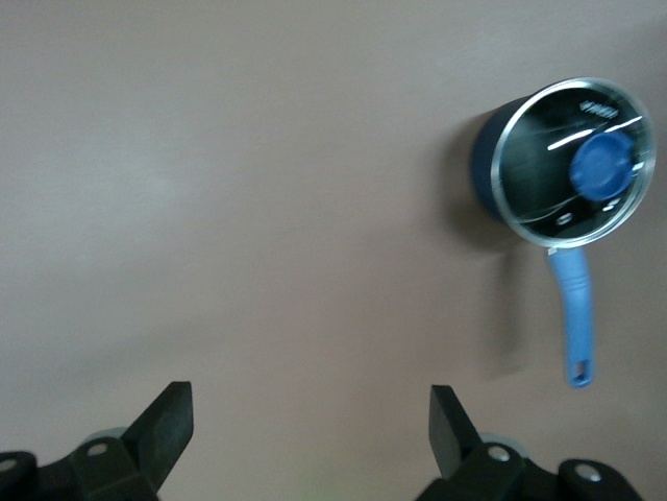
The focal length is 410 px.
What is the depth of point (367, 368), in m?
0.553
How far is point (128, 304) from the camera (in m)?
0.510
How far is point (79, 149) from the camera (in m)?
0.464
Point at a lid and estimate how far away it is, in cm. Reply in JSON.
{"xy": [591, 143], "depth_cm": 37.2}
